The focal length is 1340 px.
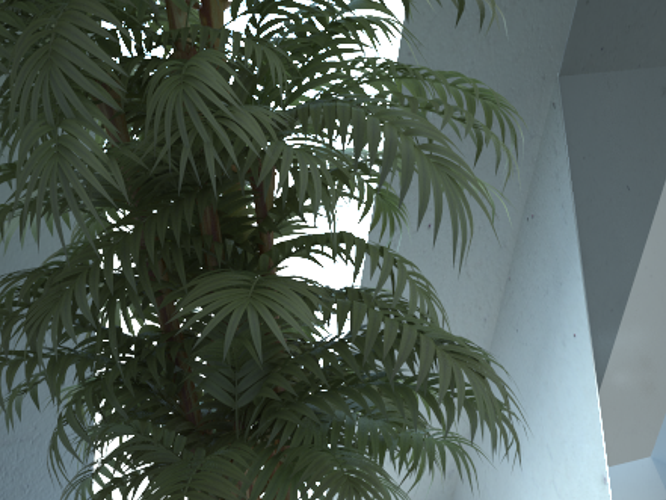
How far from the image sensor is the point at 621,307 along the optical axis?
307 cm

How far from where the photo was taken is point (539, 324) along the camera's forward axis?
3407 mm

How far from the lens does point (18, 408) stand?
2.05m

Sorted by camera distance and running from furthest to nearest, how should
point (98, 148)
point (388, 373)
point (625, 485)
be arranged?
point (625, 485) > point (388, 373) > point (98, 148)

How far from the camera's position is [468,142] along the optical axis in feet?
10.5

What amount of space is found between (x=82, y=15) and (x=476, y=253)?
6.36ft

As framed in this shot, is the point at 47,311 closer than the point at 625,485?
Yes

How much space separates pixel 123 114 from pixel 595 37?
143 cm

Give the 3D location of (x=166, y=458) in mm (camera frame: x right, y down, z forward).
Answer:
(-231, 291, 1871)

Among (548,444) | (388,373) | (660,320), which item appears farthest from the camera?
(548,444)

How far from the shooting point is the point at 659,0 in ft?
9.18

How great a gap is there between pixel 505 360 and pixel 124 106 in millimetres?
1866

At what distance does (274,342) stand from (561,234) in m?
1.55

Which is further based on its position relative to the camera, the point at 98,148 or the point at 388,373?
the point at 388,373

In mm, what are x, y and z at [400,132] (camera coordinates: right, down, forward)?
(90, -155, 1774)

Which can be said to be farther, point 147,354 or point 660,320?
point 660,320

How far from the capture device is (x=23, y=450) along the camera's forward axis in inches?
126

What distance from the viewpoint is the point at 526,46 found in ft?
10.2

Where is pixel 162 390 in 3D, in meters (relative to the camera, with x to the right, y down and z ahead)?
(-0.24, 0.20, 1.92)

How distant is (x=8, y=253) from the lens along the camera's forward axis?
2859 mm

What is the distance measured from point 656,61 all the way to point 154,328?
4.36ft

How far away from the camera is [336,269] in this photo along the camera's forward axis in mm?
3453

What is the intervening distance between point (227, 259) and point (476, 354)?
0.43 m
